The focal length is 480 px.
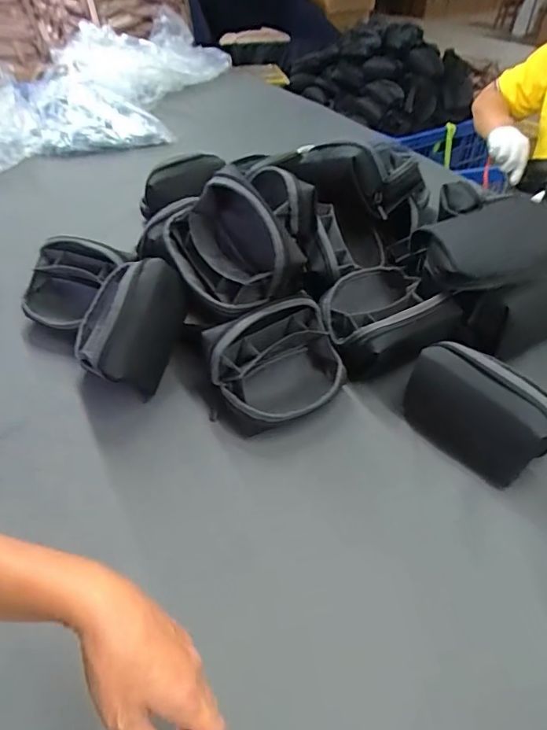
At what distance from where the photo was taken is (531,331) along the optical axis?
0.702m

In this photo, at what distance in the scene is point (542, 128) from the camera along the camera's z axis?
1.129m

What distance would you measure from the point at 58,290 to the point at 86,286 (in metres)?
0.068

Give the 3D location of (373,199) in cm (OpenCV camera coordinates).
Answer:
(16.1, -26.6, 77.1)

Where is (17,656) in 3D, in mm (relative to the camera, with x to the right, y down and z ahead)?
(-230, 261, 430)

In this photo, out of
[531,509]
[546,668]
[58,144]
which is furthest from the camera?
[58,144]

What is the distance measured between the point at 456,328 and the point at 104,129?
139.6 centimetres

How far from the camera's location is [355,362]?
632 mm

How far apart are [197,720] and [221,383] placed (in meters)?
0.371

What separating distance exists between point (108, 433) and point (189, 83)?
6.522 feet

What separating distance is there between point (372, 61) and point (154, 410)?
222.2cm

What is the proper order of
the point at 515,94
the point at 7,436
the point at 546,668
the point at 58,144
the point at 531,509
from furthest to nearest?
1. the point at 58,144
2. the point at 515,94
3. the point at 7,436
4. the point at 531,509
5. the point at 546,668

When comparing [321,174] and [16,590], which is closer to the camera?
[16,590]

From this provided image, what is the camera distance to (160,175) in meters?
0.949

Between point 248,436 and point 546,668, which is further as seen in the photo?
point 248,436

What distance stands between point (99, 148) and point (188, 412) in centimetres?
129.2

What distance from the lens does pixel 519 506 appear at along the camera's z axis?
0.541 meters

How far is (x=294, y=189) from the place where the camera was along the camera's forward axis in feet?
2.208

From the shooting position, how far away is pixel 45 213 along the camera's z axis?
1258mm

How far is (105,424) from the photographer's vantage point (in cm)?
63.6

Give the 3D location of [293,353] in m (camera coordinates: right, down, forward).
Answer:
(0.028, -0.016, 0.664)

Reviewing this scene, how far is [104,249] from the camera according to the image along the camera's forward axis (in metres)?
0.756

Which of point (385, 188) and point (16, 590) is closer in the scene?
point (16, 590)
